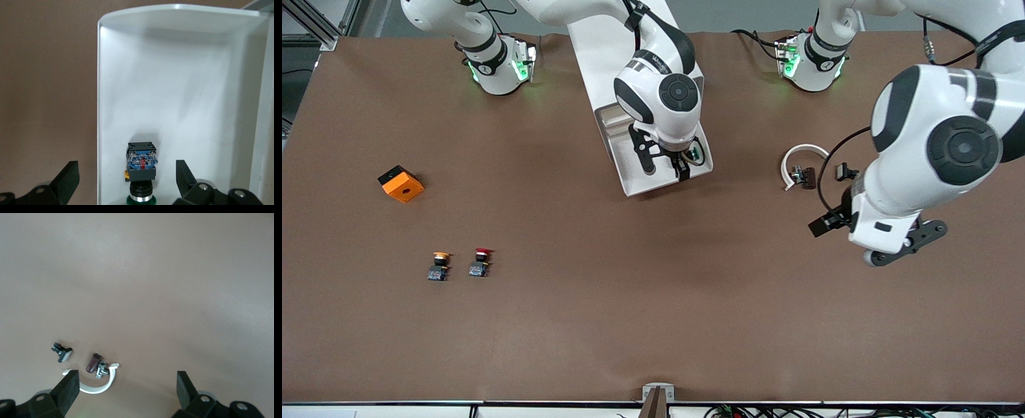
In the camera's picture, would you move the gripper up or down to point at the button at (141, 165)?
down
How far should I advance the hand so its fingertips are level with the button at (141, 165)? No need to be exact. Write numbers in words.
three centimetres
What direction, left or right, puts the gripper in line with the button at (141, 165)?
right
